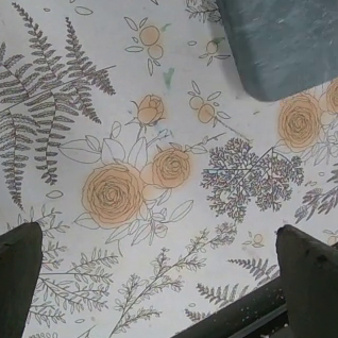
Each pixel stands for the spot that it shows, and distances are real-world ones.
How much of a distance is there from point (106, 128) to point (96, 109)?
0.012 metres

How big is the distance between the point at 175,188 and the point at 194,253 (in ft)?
0.161

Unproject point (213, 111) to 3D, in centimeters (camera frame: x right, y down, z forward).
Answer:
(2.9, -3.8, 27.6)

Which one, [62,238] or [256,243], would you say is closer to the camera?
[62,238]

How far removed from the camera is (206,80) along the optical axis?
271mm

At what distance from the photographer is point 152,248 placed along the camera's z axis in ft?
0.896

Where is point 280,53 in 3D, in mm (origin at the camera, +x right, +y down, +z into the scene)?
(67, -69, 251)

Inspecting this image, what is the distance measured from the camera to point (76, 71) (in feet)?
0.778

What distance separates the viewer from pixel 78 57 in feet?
0.775

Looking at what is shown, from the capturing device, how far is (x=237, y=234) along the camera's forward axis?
299 mm

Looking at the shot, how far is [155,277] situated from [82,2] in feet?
0.580

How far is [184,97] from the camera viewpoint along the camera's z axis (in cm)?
26.6

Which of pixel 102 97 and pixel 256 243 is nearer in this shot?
pixel 102 97

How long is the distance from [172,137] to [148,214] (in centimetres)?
5.2

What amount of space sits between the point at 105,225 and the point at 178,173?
0.058 meters

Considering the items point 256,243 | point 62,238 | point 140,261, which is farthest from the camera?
point 256,243

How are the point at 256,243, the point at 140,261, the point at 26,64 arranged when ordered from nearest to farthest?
the point at 26,64 → the point at 140,261 → the point at 256,243

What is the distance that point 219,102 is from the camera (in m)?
0.277

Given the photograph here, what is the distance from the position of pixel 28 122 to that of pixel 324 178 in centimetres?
22.2

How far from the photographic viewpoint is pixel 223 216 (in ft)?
0.956

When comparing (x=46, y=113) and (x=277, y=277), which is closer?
(x=46, y=113)

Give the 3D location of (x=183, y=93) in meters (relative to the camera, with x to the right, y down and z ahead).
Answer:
(0.009, -0.048, 0.266)

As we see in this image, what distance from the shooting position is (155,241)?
10.76 inches
